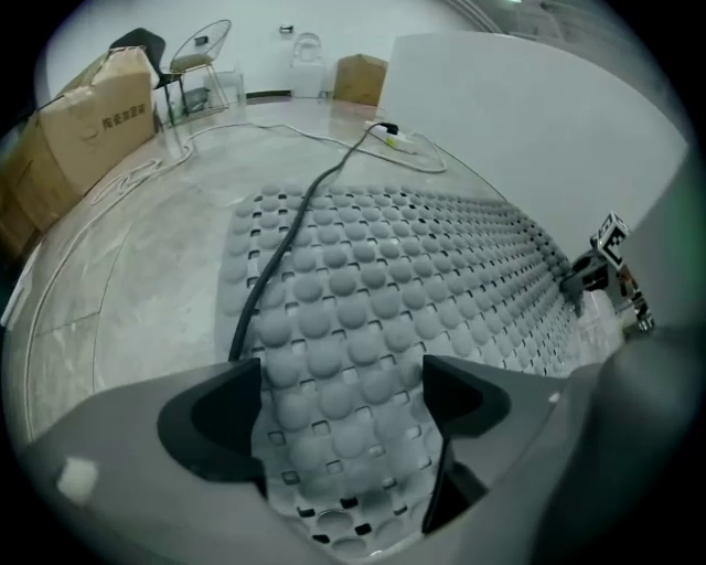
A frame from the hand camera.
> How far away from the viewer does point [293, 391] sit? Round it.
Somewhere near 9 cm.
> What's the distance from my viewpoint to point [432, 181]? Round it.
About 30 cm.
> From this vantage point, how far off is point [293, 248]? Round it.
It's roughly 15 cm from the lens.
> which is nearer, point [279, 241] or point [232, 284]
Point [232, 284] is nearer.
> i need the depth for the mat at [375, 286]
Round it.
It's about 14 cm away.
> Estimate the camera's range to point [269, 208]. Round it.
Estimated at 17 cm.
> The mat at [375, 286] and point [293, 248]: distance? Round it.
~8 cm
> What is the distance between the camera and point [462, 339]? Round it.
13 cm or so.
